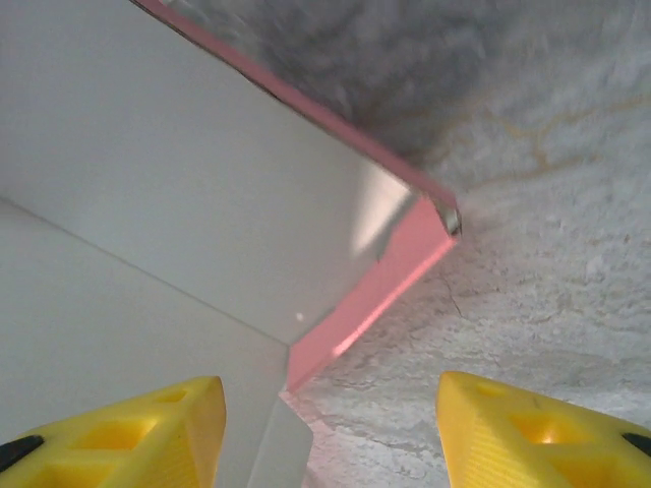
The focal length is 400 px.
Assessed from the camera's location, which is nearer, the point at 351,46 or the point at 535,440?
the point at 535,440

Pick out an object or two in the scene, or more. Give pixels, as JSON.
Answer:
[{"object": "paper box", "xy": [202, 183]}]

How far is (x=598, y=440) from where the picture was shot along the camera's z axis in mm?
62

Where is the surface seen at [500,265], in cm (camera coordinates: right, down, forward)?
(7.1, 0.9, 16.2)

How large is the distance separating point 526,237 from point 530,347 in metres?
0.045

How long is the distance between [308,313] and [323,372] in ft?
0.116

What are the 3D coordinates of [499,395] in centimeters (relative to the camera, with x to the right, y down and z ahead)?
(3.4, 3.0, 7.8)

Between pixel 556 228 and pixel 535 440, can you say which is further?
pixel 556 228

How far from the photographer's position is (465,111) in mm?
164

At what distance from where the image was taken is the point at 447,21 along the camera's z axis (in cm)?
16.4

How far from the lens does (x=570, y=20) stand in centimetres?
14.0

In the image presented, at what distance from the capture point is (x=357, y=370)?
208 mm

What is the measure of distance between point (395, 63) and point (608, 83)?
0.083 metres

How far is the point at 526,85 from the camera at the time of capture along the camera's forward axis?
15.0cm

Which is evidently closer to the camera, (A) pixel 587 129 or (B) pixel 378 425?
(A) pixel 587 129

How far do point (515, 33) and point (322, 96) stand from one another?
91 mm

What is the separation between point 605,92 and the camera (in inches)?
5.37

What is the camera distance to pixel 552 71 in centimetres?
14.5
